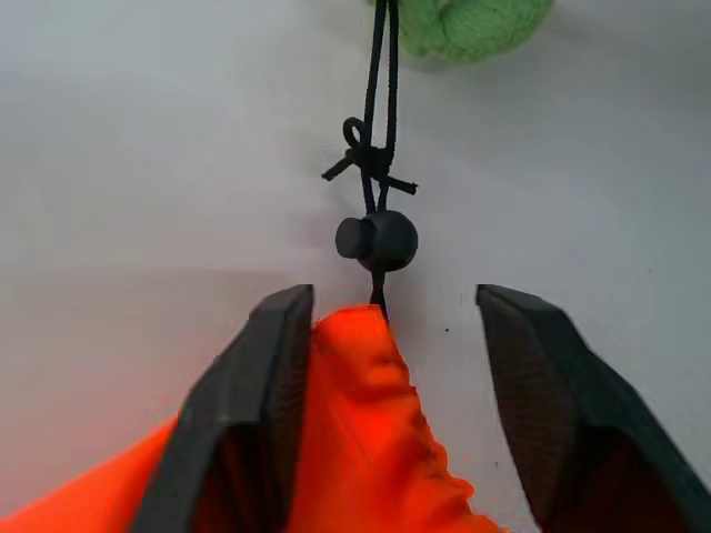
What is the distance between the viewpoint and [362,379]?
0.10 metres

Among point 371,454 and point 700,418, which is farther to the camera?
point 700,418

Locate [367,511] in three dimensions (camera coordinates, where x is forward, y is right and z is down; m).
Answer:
(0.090, 0.002, 0.050)

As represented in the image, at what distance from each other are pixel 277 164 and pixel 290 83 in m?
0.03

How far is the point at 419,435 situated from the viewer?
0.10 meters

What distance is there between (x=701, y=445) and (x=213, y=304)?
0.17 m

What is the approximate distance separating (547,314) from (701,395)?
0.12 m

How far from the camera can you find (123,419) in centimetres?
10.0

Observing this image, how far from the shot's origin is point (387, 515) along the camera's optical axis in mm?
89

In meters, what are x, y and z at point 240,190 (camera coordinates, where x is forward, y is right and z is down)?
(0.127, -0.033, -0.023)

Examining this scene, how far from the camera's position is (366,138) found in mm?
131

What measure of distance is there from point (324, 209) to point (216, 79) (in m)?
0.05

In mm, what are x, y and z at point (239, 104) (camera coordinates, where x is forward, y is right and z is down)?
(135, -36, -51)

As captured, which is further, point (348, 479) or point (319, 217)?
point (319, 217)

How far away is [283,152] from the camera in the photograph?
134 mm

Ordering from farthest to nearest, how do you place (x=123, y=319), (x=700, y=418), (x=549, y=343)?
(x=700, y=418) > (x=123, y=319) > (x=549, y=343)

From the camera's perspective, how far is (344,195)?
0.14m

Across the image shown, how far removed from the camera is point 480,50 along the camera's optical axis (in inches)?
5.49

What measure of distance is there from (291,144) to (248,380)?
0.292 feet

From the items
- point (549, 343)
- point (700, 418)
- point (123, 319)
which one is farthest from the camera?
point (700, 418)

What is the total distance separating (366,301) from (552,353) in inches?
2.41

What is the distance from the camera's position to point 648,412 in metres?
0.07
